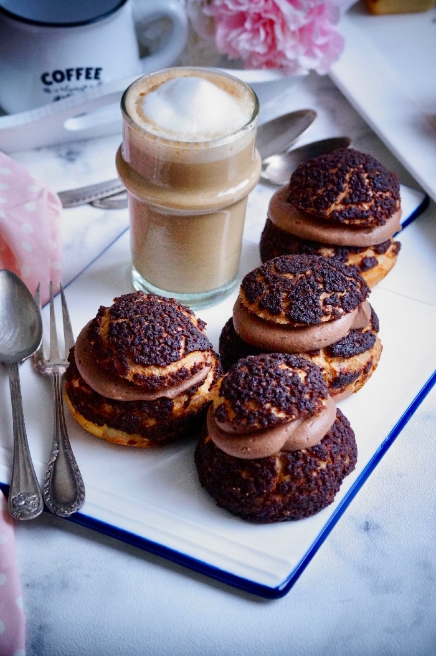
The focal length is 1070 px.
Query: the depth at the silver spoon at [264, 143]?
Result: 57.5 cm
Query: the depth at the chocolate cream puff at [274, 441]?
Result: 38.4 cm
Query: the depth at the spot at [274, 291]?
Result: 42.6 cm
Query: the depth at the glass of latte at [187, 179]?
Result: 44.3 cm
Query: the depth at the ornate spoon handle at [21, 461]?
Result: 40.6 cm
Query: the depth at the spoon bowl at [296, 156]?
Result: 56.8 cm
